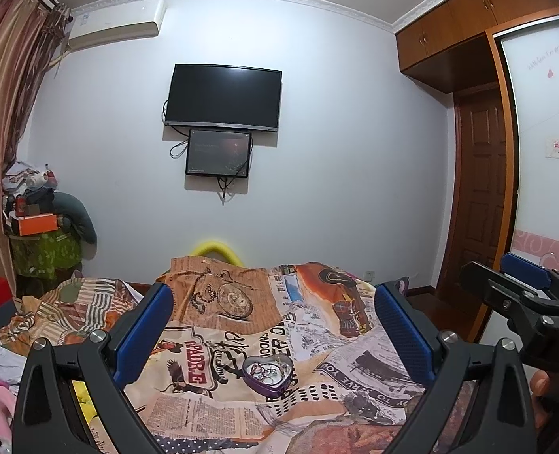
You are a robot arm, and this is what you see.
(1) What distance is the point at <445, 103> from the camera at? [centimeters]
Solution: 178
(2) What distance is the point at <407, 183> from the camera at? [centimeters]
Solution: 182
(3) What distance is the point at <229, 44> from the camera at? [centimeters]
Solution: 133
(4) What distance is the point at <321, 38> from the camera at? [centimeters]
Solution: 145
(5) What distance is the point at <429, 308> from the camera at? [centimeters]
Solution: 182
(6) What distance is the point at <75, 176> from the camera at? [centimeters]
Solution: 127
(7) How far does the point at <461, 162> lie from the point of view of this shot? [centimeters]
Solution: 173
